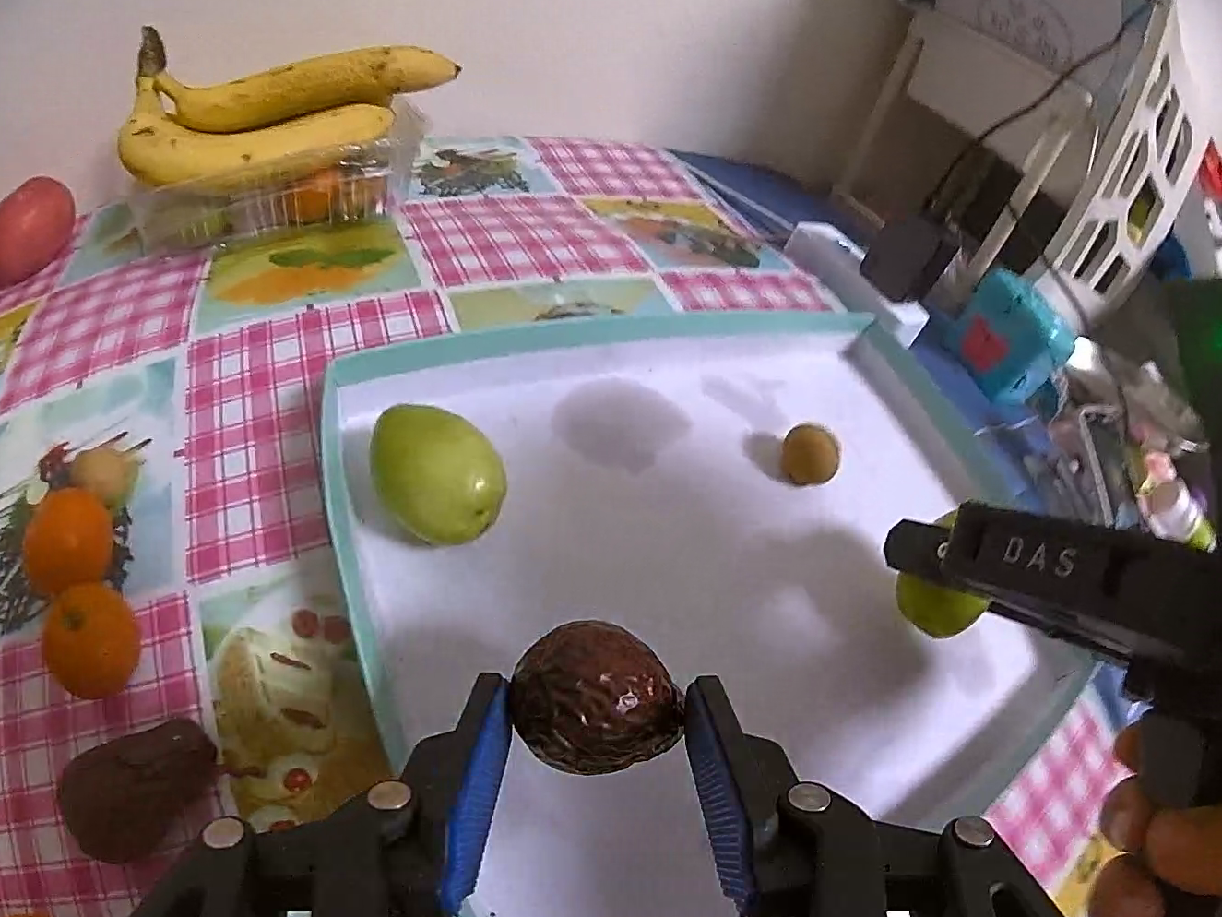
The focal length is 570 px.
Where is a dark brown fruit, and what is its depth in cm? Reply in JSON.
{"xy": [594, 704], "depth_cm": 10.7}
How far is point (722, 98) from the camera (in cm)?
42.9
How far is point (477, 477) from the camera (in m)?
0.164
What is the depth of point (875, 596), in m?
0.214
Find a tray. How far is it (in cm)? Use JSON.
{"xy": [646, 512], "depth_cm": 21.0}
